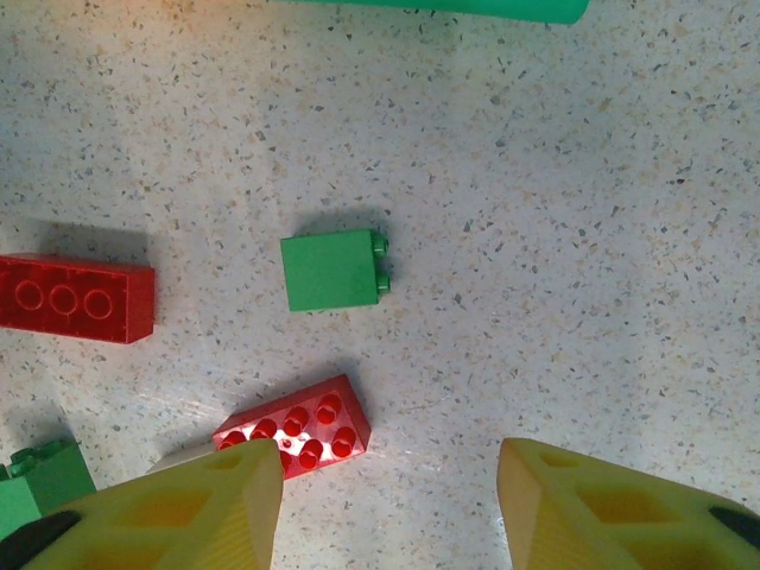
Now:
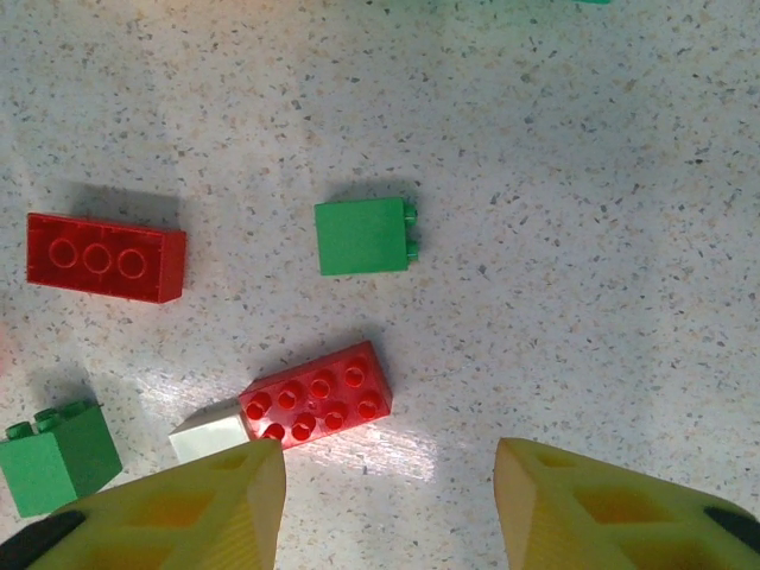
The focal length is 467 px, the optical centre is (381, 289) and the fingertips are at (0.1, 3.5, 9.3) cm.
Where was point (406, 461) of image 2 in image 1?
[388, 495]
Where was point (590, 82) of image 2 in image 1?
[563, 102]
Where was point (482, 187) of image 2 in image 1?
[455, 214]
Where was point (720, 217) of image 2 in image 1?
[705, 239]
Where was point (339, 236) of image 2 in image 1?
[307, 270]
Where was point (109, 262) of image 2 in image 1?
[75, 303]
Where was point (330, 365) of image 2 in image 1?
[304, 401]
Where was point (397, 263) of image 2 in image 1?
[367, 295]
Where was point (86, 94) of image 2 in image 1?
[49, 131]
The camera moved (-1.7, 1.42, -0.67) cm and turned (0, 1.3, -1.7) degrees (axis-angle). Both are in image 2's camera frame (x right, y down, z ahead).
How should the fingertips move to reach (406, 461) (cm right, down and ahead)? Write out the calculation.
Same point in image 1: (388, 495)
Lens distortion: small
Corrected for the turn = (388, 495) rotated by (0, -1.3, 1.7) degrees = (371, 495)
Disparity in x = 371 - 406 = -35 px
Pixels from centre = 371 - 381 = -10 px
Depth = (focal length * move right - pixels from centre * move ahead) / disparity = (467 * (-1.7) - (-10) * (-0.67)) / (-35) = (-793.9 - 6.7) / (-35) = -800.6 / (-35) = 22.9 cm
Right of the camera = (x - centre x) * depth / focal length = (406 - 381) * 22.9 / 467 = 1.2 cm
Down from the camera = (y - centre y) * depth / focal length = (461 - 289) * 22.9 / 467 = 8.4 cm
From the fingertips = (right, down, depth) - fingertips = (1.2, 8.4, 22.9) - (0.1, 3.5, 9.3) = (1.1, 4.9, 13.6) cm
Would closing now pinch that exact spot? no
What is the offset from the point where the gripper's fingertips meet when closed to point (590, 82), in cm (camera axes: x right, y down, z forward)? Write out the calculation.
Same point in image 1: (563, 102)
Lens distortion: small
Corrected for the turn = (563, 102) rotated by (0, -1.3, 1.7) degrees = (556, 109)
Disparity in x = 556 - 590 = -34 px
Pixels from centre = 556 - 381 = 175 px
Depth = (focal length * move right - pixels from centre * move ahead) / disparity = (467 * (-1.7) - 175 * (-0.67)) / (-34) = (-793.9 - (-117.25)) / (-34) = -676.65 / (-34) = 19.9 cm
Right of the camera ≈ 9.0 cm
Down from the camera ≈ -9.0 cm
From the fingertips = (right, down, depth) - fingertips = (9.0, -9.0, 19.9) - (0.1, 3.5, 9.3) = (8.9, -12.5, 10.6) cm
Would closing now pinch that exact spot? no
